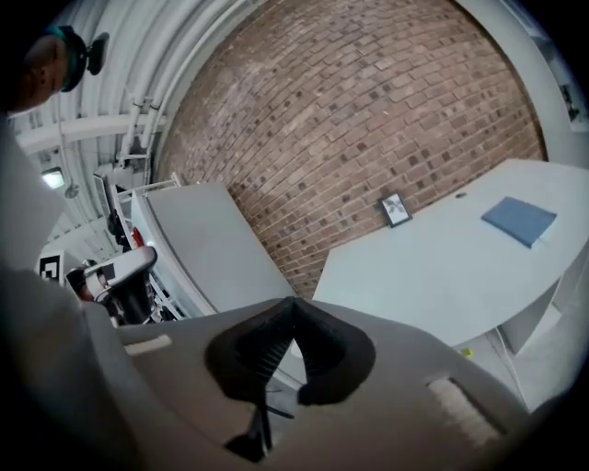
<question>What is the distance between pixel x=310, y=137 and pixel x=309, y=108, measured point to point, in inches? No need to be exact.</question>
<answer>6 inches</answer>
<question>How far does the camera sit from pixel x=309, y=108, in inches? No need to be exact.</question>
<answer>22 inches</answer>
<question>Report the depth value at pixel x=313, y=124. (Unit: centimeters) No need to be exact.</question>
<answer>58 centimeters</answer>
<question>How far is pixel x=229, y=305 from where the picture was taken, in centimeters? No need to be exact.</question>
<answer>55 centimeters</answer>
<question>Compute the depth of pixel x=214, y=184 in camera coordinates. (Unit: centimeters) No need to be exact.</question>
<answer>78 centimeters</answer>
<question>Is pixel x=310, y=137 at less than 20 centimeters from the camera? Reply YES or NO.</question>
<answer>NO</answer>
